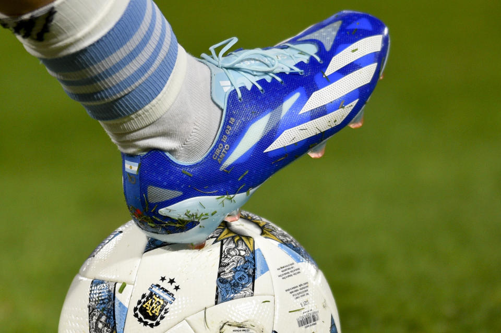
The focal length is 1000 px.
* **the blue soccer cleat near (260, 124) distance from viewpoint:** 81 cm.
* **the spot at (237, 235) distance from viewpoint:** 85 cm.
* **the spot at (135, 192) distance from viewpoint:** 79 cm.
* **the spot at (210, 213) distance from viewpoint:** 81 cm.
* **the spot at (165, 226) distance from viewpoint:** 80 cm.
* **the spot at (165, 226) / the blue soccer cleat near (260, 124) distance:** 11 cm.
